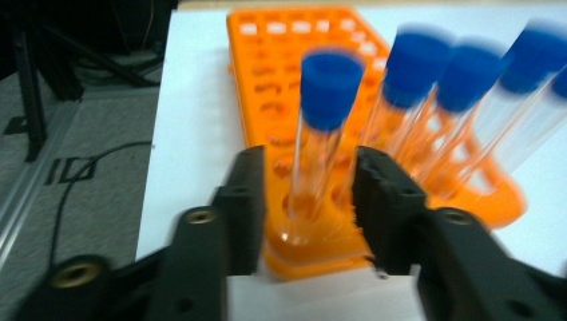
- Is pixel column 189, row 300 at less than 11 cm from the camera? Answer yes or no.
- yes
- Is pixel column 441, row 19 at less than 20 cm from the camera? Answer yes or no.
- no
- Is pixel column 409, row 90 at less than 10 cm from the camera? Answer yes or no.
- yes
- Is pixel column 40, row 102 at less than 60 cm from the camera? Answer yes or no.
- no
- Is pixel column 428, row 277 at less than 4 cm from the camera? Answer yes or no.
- no
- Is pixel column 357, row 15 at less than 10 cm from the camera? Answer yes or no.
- no
